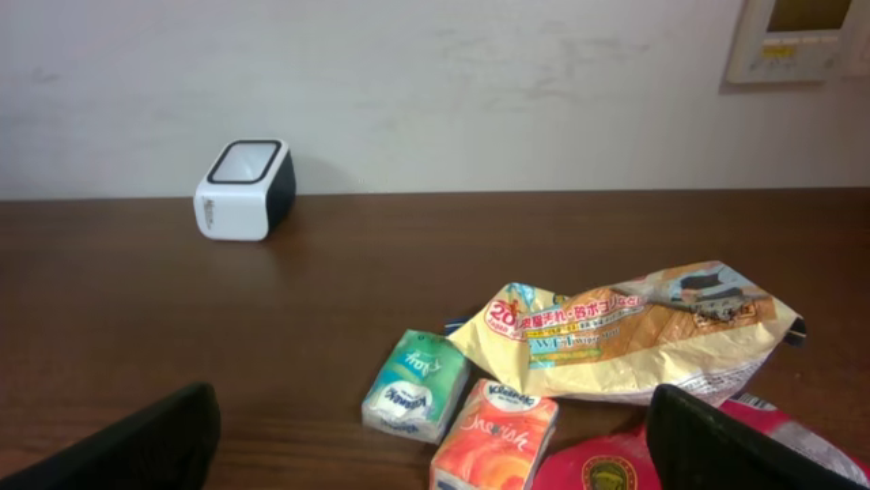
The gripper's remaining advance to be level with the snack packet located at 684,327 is 11.0 cm.
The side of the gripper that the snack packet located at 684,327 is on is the right.
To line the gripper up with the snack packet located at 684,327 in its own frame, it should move 12.6 cm to the right and 5.8 cm down.
